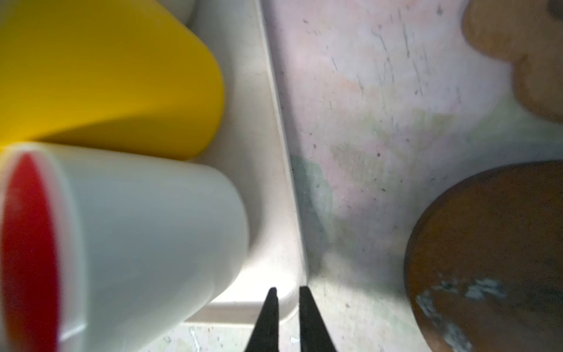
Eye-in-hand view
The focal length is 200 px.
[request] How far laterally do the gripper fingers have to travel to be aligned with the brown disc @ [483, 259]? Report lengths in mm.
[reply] Maybe 93mm right.
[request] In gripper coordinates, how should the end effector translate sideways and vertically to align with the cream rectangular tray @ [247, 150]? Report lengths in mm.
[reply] Shift 27mm left and 43mm up.
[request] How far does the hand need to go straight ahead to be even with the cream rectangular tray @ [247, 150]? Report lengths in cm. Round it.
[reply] About 7cm along the axis.
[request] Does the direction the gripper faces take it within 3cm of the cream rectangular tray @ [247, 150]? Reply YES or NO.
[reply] NO.
